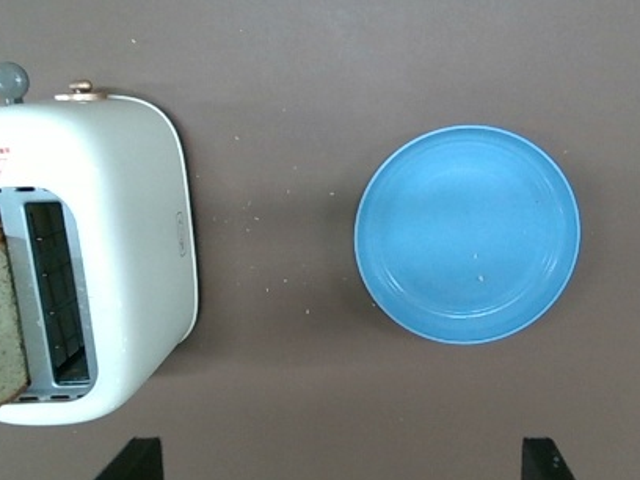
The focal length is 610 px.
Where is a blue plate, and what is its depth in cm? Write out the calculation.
Pixel: (466, 232)
Edges: (355, 234), (579, 234)
Size in pixels = 579 - 355 = 224 px
True size ~ 19.8 cm
Distance from the camera = focal length * true size / size in pixels = 610 * 19.8 / 224 = 53.9 cm
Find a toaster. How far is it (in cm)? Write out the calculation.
Pixel: (76, 173)
Edges: (40, 102), (78, 421)
Size in pixels = sqrt((78 - 40)**2 + (421 - 102)**2) = 321 px
True size ~ 22.0 cm
Distance from the camera = focal length * true size / size in pixels = 610 * 22.0 / 321 = 41.8 cm
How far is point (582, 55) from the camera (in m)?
0.526
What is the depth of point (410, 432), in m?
0.603
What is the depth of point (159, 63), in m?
0.526
